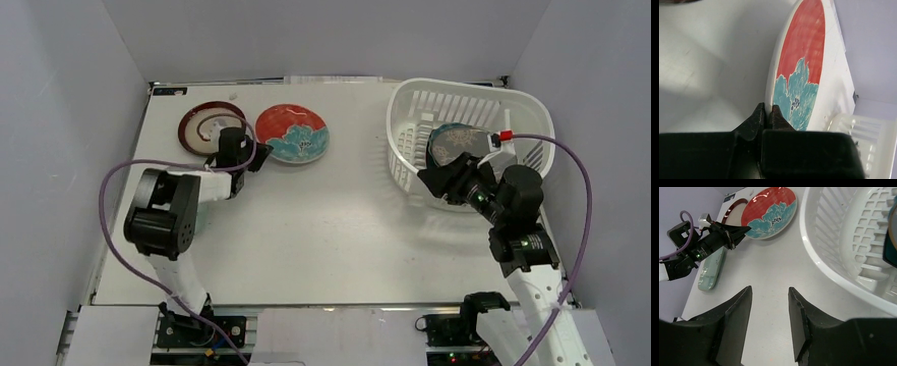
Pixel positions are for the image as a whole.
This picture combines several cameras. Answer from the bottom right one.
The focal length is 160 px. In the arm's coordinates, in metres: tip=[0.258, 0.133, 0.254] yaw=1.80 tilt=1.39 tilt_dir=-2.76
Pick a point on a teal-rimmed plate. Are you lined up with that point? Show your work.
Teal-rimmed plate: at (895, 241)
Where the gripper would land if lowered straight down: (846, 320)
Gap right in the picture ~ 0.112 m
Gap up in the picture ~ 0.083 m
Picture right, in the arm's axes = (cos(yaw), sin(yaw)) = (cos(1.80), sin(1.80)) = (-0.227, 0.974)
Picture up, in the arm's axes = (-sin(yaw), cos(yaw)) = (-0.974, -0.227)
Move = gap right * picture right + gap up * picture up = 0.112 * (-0.227, 0.974) + 0.083 * (-0.974, -0.227) = (-0.106, 0.090) m
New position = tip + move = (0.258, 0.133) + (-0.106, 0.090) = (0.152, 0.223) m
Distance to move = sqrt((-0.106)**2 + 0.090**2) = 0.139 m
Lined up (within 0.02 m)? 0.139 >= 0.02, so no
